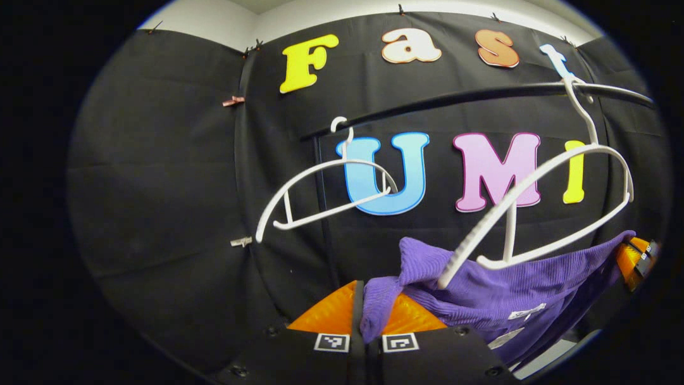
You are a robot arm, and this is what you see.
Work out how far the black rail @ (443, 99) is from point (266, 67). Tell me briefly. Straight line: 94.5cm.
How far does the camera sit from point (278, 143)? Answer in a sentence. It's 80.9cm away.
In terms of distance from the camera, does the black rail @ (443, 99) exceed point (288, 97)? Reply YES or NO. NO.
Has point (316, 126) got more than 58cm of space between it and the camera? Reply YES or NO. YES.
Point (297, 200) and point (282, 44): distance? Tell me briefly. Just about 89.1cm.
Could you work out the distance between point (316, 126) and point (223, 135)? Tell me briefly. Best guess: 45.3cm.
